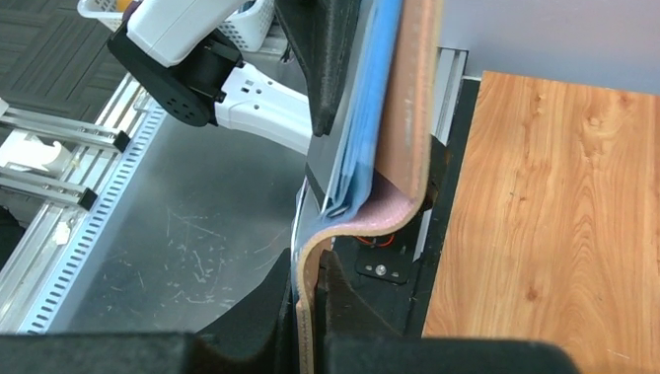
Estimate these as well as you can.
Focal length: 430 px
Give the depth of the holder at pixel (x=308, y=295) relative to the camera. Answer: Estimated at 9.9 cm.
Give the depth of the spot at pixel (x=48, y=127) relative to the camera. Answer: Estimated at 72.6 cm.
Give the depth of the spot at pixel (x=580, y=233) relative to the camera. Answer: Estimated at 53.5 cm.
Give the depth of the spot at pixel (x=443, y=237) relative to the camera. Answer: Estimated at 56.2 cm.
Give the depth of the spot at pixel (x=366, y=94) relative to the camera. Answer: Estimated at 9.0 cm.
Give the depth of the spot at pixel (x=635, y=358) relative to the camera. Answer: Estimated at 45.8 cm.
